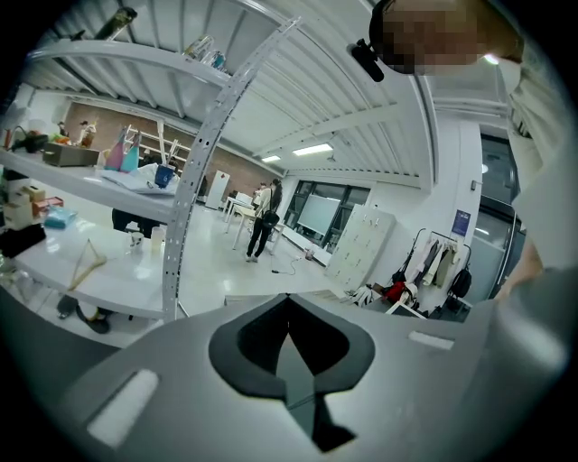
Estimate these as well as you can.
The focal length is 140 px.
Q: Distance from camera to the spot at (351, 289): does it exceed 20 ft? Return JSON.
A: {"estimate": false}
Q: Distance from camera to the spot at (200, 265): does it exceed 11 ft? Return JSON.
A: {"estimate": false}
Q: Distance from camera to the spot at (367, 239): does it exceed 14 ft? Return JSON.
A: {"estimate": false}
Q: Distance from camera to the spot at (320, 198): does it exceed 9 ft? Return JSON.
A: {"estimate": true}
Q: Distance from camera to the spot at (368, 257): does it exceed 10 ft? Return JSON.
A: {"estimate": false}
